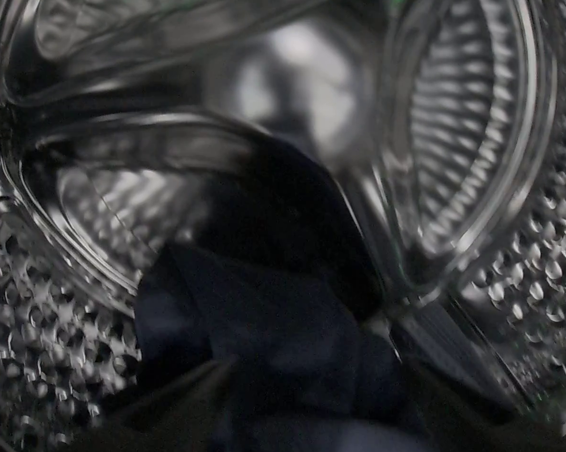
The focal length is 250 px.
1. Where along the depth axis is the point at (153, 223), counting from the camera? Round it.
Around 18 cm.
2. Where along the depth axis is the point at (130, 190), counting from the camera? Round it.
Around 17 cm.
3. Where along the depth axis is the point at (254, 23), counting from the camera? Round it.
Around 12 cm.
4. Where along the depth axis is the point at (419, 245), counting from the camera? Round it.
Around 23 cm.
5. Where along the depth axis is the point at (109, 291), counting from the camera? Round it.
Around 18 cm.
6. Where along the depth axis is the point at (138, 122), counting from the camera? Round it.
Around 16 cm.
